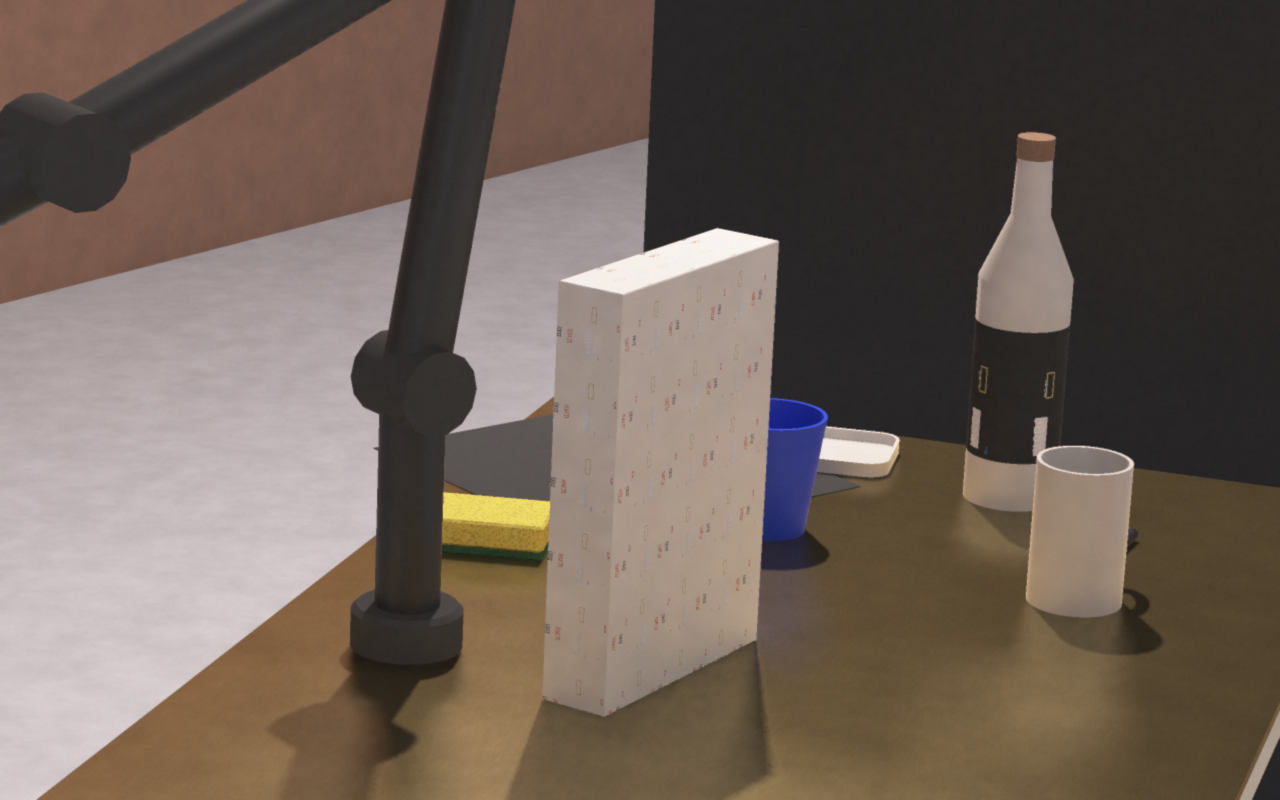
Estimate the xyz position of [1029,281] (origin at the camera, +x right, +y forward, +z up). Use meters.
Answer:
(0.309, 2.927, 0.094)

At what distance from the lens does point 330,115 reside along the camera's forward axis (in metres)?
6.583

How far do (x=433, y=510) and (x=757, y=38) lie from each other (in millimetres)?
945

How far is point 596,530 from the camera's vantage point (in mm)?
2478

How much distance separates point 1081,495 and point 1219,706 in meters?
0.214

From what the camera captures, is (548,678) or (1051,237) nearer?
(548,678)

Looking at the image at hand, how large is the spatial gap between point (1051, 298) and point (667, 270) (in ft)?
1.776

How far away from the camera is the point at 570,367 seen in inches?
96.86

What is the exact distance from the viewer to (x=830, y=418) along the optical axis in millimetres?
3459

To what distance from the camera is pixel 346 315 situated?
237.43 inches

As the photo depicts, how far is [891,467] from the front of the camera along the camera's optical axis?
307.4cm

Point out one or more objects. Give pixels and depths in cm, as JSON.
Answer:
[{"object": "bottle", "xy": [1019, 342], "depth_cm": 293.9}, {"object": "sponge", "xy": [495, 526], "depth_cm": 280.9}]

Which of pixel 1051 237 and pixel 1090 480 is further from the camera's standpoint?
pixel 1051 237

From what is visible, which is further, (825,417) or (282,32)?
(825,417)

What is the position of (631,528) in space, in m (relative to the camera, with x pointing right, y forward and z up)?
(-0.006, 2.490, -0.087)

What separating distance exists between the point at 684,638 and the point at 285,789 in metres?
0.345

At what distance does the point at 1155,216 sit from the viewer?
10.863ft

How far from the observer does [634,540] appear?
2.497 metres
